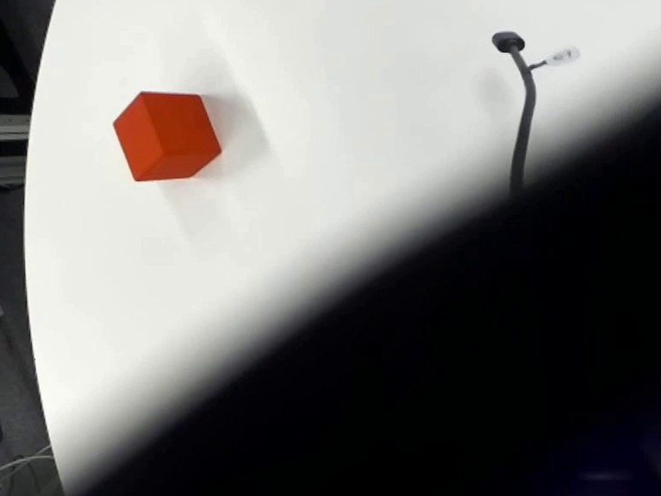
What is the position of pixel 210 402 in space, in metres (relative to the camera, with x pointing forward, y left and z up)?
(0.594, 0.109, -0.143)

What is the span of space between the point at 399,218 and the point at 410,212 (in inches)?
0.40

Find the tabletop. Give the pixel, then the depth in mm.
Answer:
(109, 318), 719 mm

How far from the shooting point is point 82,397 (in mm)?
818

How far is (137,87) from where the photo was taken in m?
0.591

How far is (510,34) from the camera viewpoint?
322 mm

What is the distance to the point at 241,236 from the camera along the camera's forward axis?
0.515 m

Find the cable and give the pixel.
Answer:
(523, 125)

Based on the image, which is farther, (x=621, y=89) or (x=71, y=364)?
(x=71, y=364)

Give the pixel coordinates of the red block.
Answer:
(168,138)

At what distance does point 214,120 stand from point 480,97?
0.246m

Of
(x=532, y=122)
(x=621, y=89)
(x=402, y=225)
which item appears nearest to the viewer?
(x=621, y=89)

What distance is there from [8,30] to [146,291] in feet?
9.847

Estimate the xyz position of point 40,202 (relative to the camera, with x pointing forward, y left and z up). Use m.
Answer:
(0.795, 0.338, 0.053)

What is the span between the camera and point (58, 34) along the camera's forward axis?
0.678 meters

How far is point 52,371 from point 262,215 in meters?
0.519

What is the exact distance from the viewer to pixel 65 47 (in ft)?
2.206

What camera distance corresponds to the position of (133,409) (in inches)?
28.29

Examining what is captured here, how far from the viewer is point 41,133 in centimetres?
75.3

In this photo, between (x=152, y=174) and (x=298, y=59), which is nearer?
(x=298, y=59)
